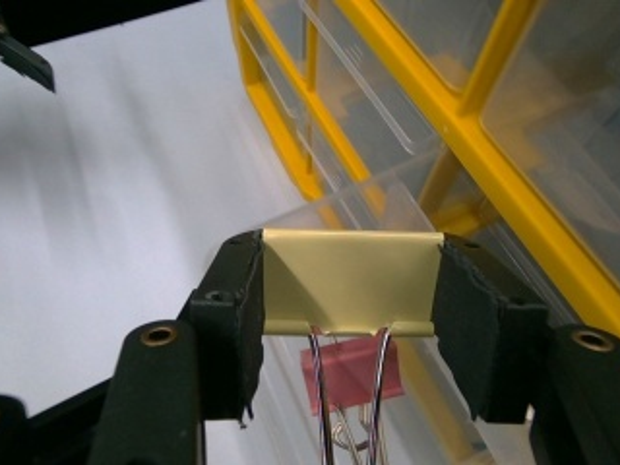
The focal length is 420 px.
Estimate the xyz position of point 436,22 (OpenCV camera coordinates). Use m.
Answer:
(0.045, -0.075, 0.149)

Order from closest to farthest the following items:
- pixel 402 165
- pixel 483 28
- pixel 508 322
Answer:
pixel 508 322 < pixel 483 28 < pixel 402 165

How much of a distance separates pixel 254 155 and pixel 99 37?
0.813 feet

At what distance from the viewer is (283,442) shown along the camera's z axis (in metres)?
0.29

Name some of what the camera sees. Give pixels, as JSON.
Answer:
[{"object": "pink clip", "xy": [353, 374]}, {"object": "yellow binder clip", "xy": [347, 281]}]

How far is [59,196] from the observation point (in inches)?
15.15

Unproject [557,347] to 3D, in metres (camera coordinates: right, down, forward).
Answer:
(0.038, 0.018, 0.065)

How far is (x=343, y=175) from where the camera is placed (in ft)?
0.90

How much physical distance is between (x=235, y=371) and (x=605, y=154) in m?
0.11

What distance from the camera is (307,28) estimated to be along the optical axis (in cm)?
24.3

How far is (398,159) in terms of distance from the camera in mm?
213

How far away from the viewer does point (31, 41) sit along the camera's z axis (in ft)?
1.59

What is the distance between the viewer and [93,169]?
39.9 cm

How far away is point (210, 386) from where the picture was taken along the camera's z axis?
2.80 inches

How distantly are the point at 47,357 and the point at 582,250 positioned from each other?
1.163ft

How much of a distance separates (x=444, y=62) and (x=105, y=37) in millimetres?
460

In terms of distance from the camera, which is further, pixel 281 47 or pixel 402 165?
pixel 281 47

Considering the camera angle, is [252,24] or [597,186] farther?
[252,24]
